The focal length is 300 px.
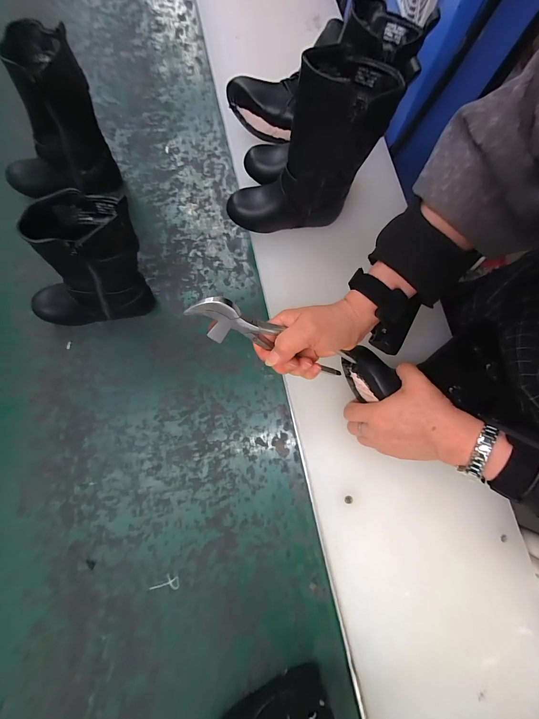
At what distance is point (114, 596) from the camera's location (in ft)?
1.272

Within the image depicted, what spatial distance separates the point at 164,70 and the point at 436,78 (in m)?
0.490

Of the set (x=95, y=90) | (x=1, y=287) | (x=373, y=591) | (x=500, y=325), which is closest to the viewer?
(x=373, y=591)

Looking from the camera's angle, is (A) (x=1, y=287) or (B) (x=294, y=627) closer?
(B) (x=294, y=627)

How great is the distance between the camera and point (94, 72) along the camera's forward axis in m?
0.565

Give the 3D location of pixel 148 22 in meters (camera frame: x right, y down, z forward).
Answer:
(-0.238, -0.664, 0.595)

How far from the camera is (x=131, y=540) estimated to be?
0.402 meters

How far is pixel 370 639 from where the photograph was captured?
0.350 meters

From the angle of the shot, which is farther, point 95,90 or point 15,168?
point 95,90

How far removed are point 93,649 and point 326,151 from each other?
2.143 feet

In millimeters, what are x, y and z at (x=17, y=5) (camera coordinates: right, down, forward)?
(-481, -678, 578)

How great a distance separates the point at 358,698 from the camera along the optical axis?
14.06 inches

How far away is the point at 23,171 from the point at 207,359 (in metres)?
0.409

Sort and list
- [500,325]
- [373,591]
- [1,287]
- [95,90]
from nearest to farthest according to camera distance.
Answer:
[373,591], [500,325], [1,287], [95,90]

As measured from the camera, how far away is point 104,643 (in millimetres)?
380

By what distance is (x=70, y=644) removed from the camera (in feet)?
1.248

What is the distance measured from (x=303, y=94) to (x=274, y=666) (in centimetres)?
64.6

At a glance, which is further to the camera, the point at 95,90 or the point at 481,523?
the point at 95,90

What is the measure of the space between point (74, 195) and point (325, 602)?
559 mm

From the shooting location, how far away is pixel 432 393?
1.006ft

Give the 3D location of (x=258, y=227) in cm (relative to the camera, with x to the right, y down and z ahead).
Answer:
(-1.5, -18.7, 42.7)

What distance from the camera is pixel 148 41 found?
1.929 feet

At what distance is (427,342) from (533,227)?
0.181m
